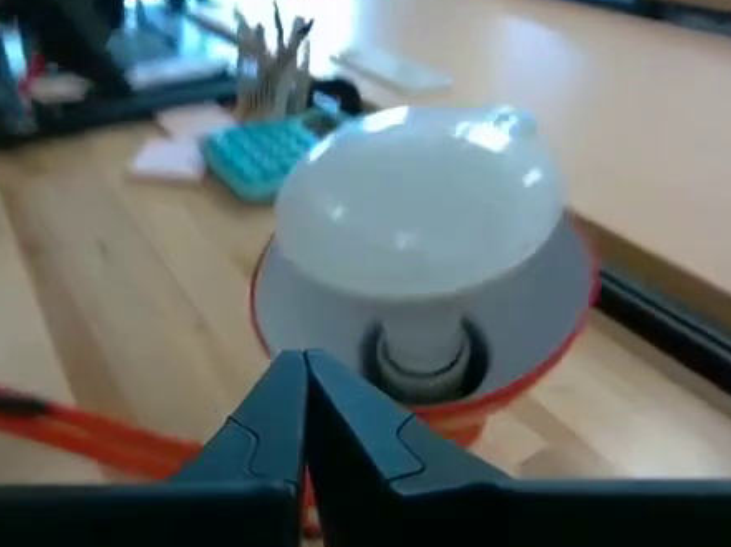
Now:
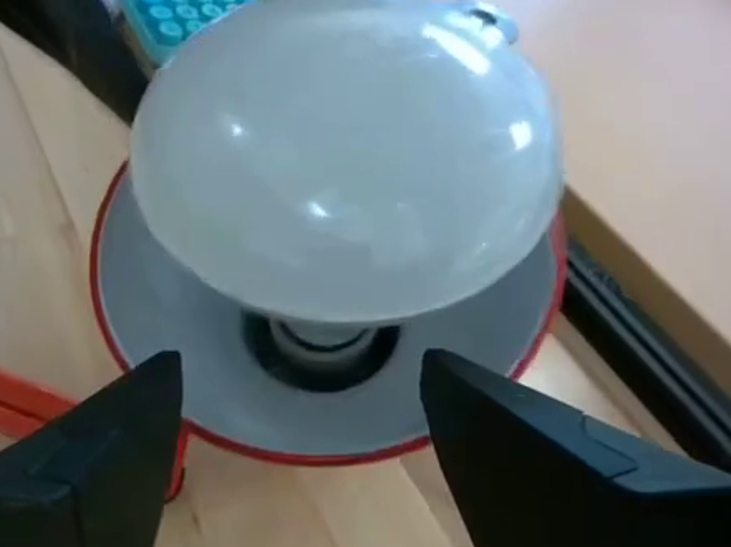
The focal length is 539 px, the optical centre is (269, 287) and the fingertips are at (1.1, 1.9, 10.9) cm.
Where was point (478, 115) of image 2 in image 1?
[498, 172]
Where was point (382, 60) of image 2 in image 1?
[431, 152]
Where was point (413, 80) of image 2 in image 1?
[452, 160]
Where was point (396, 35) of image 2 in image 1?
[439, 138]
